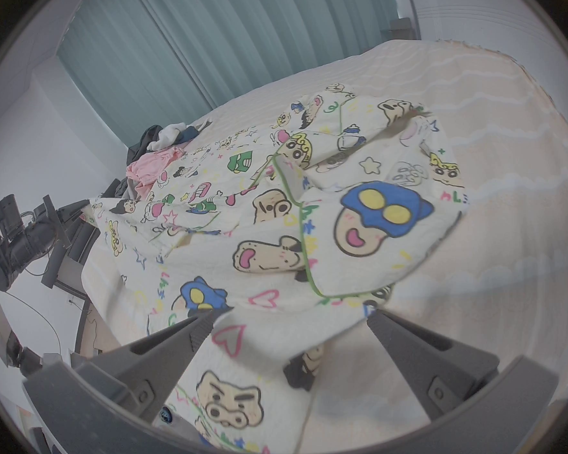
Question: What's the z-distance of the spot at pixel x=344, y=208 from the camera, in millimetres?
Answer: 99 mm

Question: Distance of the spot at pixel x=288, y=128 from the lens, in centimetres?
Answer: 26.5 cm

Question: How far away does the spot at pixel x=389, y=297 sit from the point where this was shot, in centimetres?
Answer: 8.8 cm

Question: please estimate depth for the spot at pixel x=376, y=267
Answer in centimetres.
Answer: 8.7 cm

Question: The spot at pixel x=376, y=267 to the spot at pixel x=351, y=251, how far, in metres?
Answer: 0.017 m

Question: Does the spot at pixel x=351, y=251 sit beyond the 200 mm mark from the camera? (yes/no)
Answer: no

